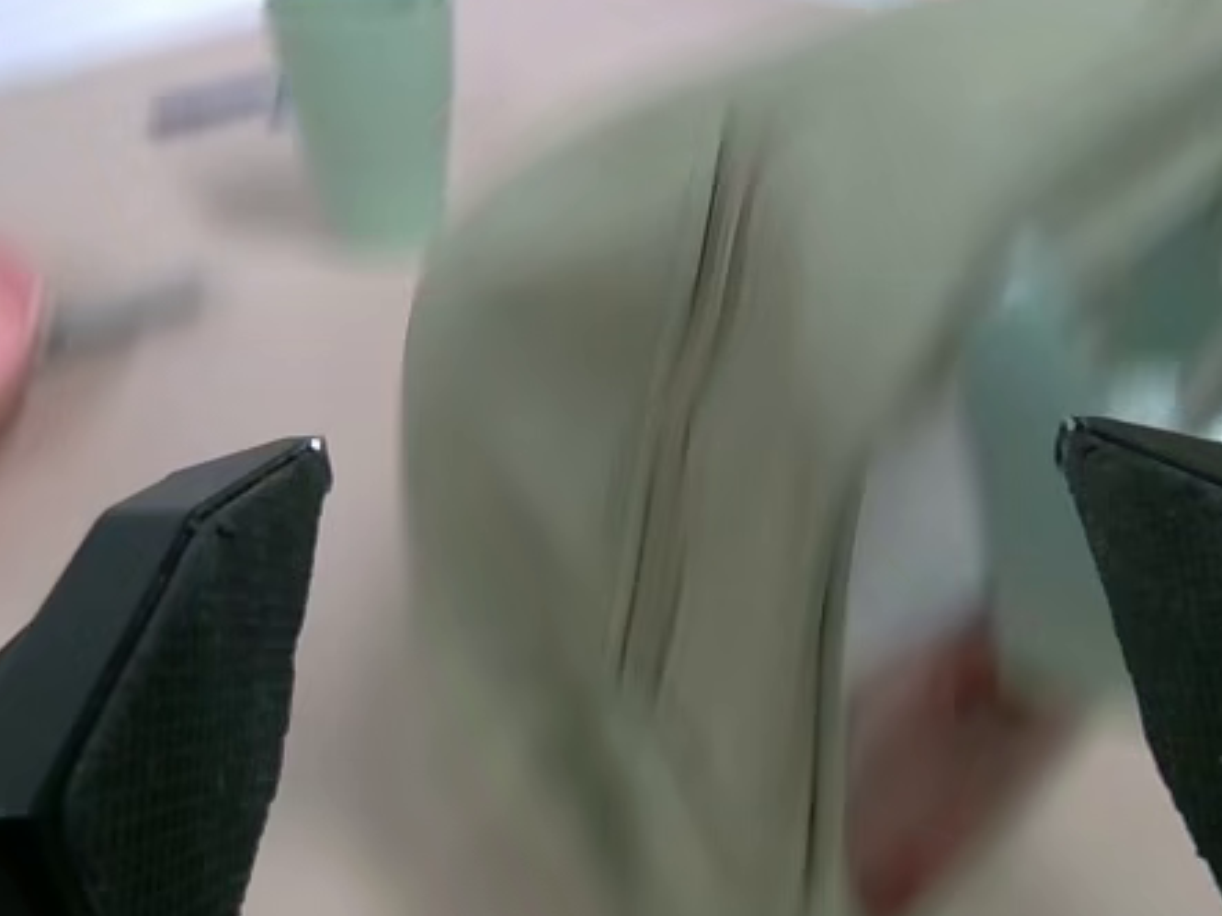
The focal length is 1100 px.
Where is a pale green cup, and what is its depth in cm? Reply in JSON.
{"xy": [365, 136], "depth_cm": 41.1}
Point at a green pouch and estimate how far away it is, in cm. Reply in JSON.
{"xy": [671, 646], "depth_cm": 16.1}
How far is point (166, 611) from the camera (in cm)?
6.9
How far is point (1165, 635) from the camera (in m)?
0.087
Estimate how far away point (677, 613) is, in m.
0.158
